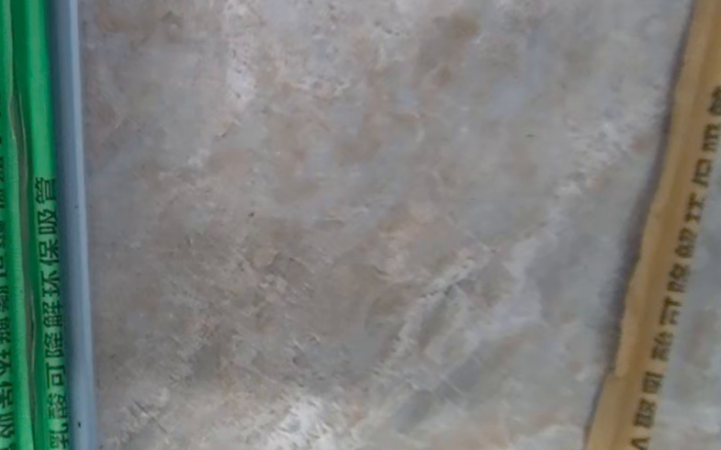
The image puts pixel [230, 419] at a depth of 160 mm.
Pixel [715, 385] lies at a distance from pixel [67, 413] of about 158 mm.
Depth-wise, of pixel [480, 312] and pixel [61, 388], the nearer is pixel [61, 388].
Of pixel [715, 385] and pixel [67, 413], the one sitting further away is pixel [715, 385].
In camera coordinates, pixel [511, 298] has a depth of 175 mm.
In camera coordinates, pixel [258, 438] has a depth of 162 mm.
